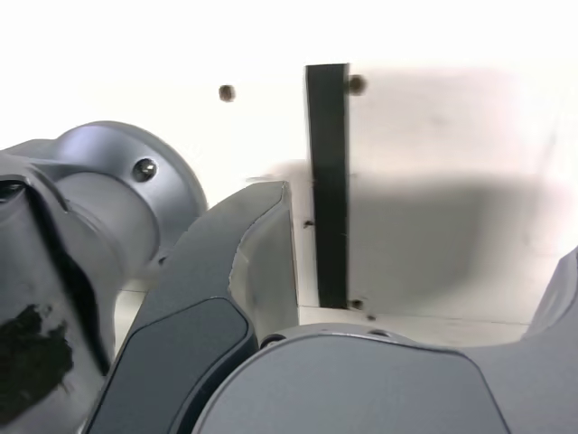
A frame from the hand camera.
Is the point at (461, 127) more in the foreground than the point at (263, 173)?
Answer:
yep
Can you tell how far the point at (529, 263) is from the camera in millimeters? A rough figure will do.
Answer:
193
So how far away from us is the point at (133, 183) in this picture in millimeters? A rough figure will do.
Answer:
190
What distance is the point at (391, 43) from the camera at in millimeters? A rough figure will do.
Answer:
154
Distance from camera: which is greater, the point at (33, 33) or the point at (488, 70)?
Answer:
point at (33, 33)
